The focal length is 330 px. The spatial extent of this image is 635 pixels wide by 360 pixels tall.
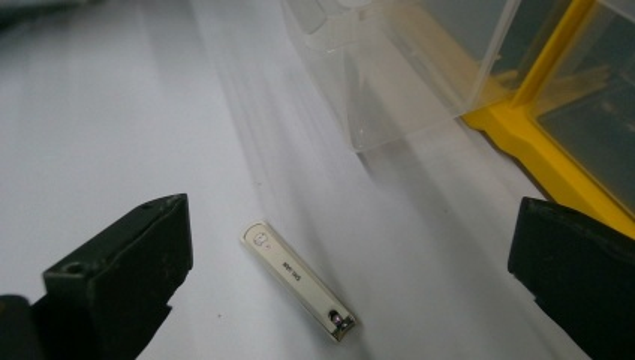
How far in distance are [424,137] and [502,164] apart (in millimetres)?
46

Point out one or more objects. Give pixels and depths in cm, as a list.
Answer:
- clipper (298, 279): 14.7 cm

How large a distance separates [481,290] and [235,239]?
124mm

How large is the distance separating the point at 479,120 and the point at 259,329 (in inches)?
6.44

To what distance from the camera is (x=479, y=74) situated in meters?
0.15

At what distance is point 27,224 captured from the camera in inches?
7.50

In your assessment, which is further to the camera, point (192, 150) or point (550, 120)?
point (192, 150)

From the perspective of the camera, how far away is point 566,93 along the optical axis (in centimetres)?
15.0

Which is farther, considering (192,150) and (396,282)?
(192,150)

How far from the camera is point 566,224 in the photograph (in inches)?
2.84

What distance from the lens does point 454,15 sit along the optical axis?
116 millimetres

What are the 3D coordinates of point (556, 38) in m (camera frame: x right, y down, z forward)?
(0.104, -0.061, 0.140)

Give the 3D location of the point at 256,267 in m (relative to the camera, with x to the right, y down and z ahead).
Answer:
(-0.031, 0.045, 0.166)

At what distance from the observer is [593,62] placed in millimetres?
134

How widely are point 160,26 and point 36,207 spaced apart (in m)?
0.18

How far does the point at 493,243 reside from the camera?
16.2cm

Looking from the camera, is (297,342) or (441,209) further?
(441,209)

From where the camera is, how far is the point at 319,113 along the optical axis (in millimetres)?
216
